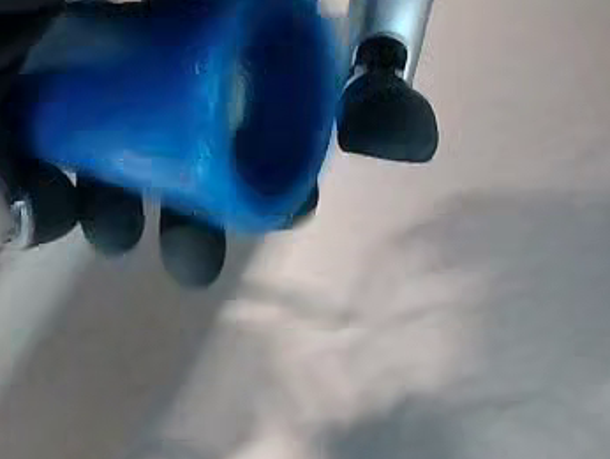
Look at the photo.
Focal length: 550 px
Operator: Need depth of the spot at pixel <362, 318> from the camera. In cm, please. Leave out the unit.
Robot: 44.9
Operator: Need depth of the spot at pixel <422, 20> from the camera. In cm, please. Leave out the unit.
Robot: 14.1
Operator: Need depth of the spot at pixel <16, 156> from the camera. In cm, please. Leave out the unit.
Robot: 8.7
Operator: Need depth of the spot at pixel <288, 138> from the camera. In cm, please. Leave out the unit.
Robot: 11.4
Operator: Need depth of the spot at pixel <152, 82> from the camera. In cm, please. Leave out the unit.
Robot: 8.6
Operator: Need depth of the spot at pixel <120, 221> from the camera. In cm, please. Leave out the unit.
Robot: 12.2
